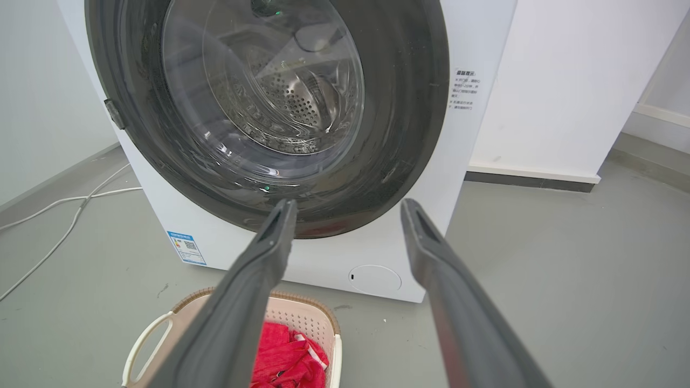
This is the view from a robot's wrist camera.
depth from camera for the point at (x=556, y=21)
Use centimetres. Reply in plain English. Relative to the camera, the point at (x=556, y=21) sits at a depth of 72 centimetres.
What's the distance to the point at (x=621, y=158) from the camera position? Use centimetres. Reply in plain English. The point at (x=621, y=158) sits 114 centimetres from the camera.
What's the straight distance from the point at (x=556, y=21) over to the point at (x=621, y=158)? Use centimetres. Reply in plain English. In the real scene, the point at (x=556, y=21) and the point at (x=621, y=158) are separated by 85 centimetres, point to point.
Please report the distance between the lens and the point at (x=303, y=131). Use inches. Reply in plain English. From where the picture was taken, the point at (x=303, y=131) is about 18 inches away.
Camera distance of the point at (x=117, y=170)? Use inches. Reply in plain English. The camera sees the point at (x=117, y=170) at a depth of 46 inches.
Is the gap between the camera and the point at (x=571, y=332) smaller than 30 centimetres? no
